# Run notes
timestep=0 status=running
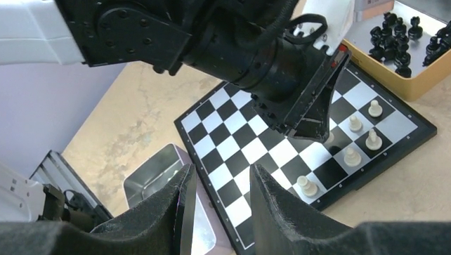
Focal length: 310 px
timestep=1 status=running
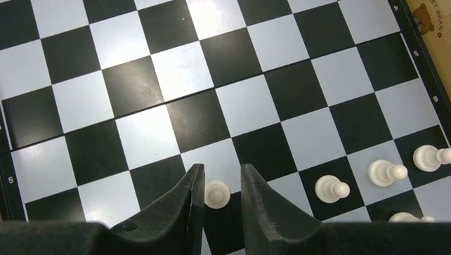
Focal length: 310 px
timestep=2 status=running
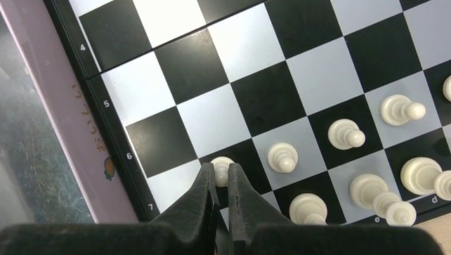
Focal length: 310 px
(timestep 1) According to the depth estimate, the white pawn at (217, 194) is 18 cm from the camera.
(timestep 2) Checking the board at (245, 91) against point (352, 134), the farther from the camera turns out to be the board at (245, 91).
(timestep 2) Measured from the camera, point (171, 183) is 17 cm away.
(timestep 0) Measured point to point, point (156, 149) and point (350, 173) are 35 cm apart.
